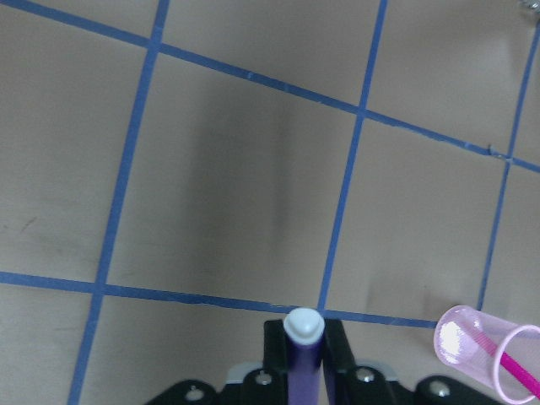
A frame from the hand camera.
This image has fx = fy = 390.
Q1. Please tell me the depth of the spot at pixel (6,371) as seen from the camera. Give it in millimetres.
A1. around 364 mm

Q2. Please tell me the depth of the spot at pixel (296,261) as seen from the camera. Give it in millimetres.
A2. around 473 mm

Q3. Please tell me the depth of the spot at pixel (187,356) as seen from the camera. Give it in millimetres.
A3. around 423 mm

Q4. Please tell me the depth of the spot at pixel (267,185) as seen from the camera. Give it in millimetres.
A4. around 455 mm

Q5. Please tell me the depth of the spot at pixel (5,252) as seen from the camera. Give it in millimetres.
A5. around 362 mm

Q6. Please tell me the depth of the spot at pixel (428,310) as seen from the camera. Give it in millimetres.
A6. around 543 mm

